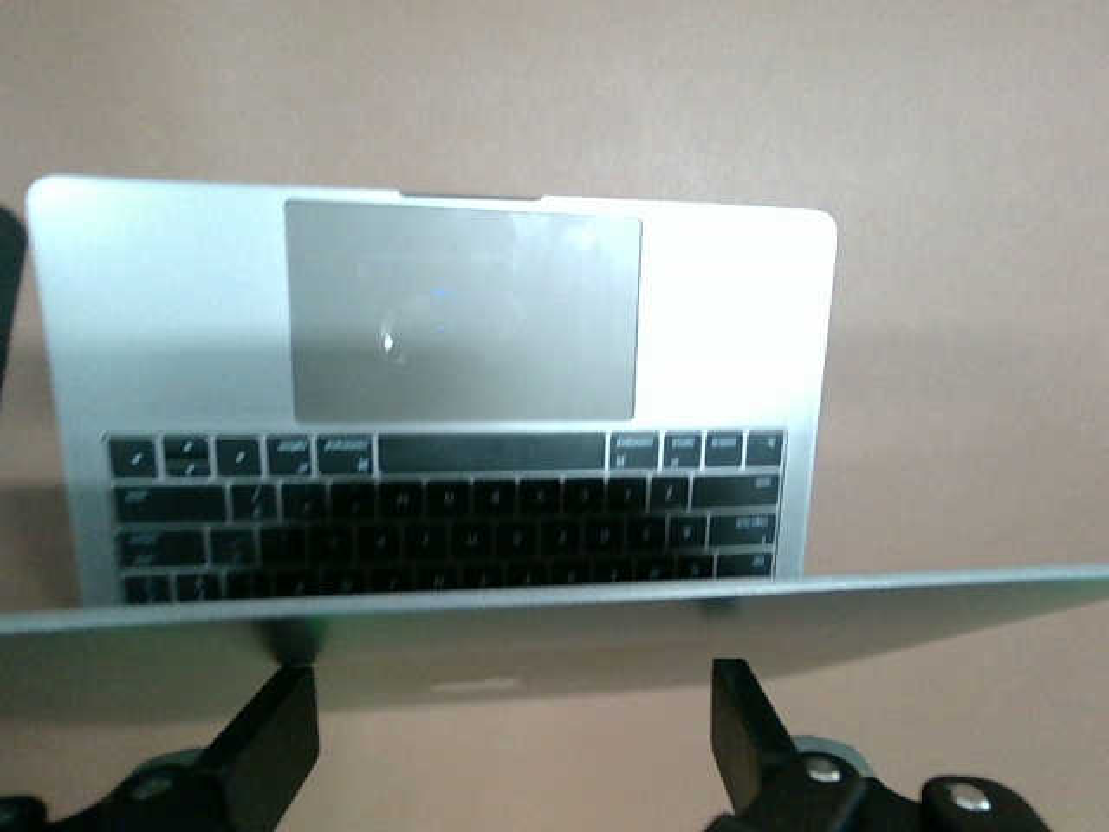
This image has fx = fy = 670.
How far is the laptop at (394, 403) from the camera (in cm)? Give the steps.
Real size ≈ 30.2 cm
Opposite edges: (55, 389), (816, 421)
Size in pixels = √((816 − 55)² + (421 − 389)²) = 762 px
Distance = focal length × real size / size in pixels = 670 × 30.2 / 762 = 26.6 cm
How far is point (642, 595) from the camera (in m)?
0.140
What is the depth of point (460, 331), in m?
0.262
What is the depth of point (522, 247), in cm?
26.0
